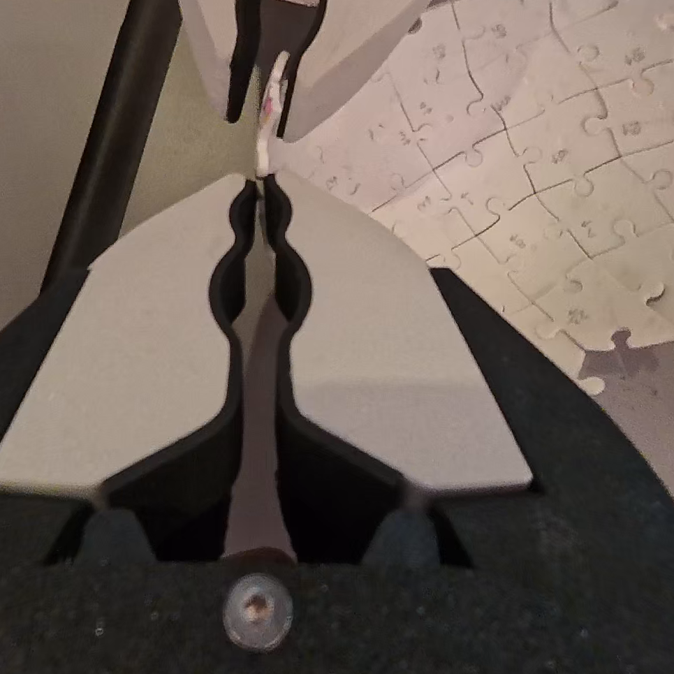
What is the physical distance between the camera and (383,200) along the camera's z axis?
7.40 inches

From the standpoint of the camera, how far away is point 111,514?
6.2 centimetres

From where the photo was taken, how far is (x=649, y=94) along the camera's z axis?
159 mm

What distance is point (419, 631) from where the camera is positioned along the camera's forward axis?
5.6cm

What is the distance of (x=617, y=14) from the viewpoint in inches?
5.75

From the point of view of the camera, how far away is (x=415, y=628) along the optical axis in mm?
56

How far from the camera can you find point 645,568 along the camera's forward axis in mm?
66

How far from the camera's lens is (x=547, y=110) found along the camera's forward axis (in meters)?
0.171

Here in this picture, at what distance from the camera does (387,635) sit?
5.5 cm
